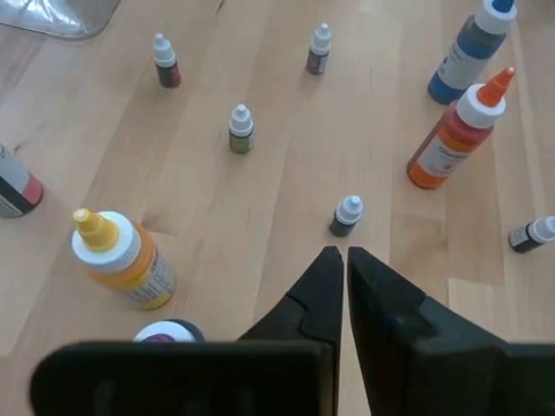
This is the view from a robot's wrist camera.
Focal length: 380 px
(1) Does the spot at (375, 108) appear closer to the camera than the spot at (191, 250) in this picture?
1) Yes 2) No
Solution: 2)
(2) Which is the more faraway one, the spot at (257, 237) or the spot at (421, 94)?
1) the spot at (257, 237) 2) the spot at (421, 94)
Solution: 2)
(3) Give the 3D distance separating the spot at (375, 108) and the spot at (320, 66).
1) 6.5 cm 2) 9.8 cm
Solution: 1)
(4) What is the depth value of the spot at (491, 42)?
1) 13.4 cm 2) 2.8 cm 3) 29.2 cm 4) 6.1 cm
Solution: 3)
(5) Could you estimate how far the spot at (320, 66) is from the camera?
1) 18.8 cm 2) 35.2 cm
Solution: 2)
